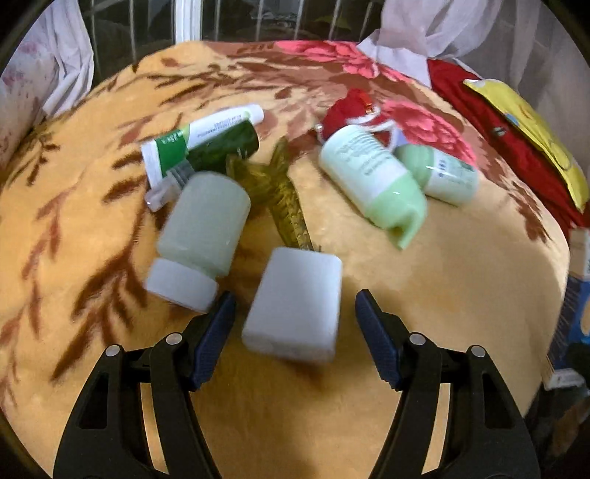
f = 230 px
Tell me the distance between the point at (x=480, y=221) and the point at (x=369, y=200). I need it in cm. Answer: around 14.8 centimeters
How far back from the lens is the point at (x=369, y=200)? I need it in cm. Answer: around 14.5 centimeters
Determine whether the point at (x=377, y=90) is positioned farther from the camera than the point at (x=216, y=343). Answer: yes
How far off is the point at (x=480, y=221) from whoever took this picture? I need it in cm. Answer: around 18.0 centimeters
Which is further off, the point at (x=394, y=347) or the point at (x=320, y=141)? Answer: the point at (x=320, y=141)
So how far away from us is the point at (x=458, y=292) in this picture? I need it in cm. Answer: around 12.1 centimeters
